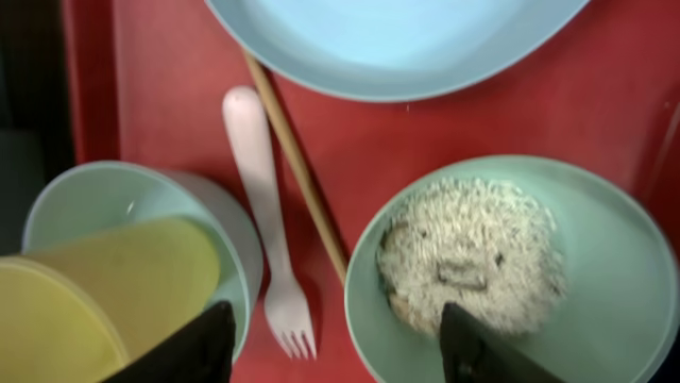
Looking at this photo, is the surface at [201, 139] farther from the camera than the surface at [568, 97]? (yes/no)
Yes.
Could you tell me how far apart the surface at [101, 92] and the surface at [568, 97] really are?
Roughly 23.2 centimetres.
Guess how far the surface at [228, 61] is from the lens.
Roughly 17.3 centimetres.
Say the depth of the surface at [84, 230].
Roughly 17.8 centimetres.
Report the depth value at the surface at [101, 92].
Roughly 18.5 centimetres.
